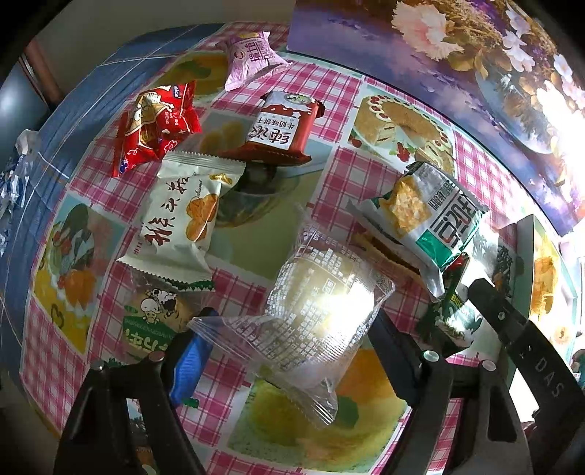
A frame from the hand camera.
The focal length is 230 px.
The tabletop at (340, 172) lies at roughly 15.9 cm from the camera.
Between pixel (471, 168) and pixel (273, 238), the greater distance from the camera belongs to pixel (471, 168).
From the viewpoint of this photo, pixel (242, 127) is 16.4 cm away.
Taking depth into account, pixel (273, 238) and the tabletop at (340, 172) are 7.2 cm apart.
Of pixel (327, 300) and pixel (268, 160), the one sitting further away is pixel (268, 160).
Seen from the camera, pixel (324, 145) lies at a depth of 16.4 cm.
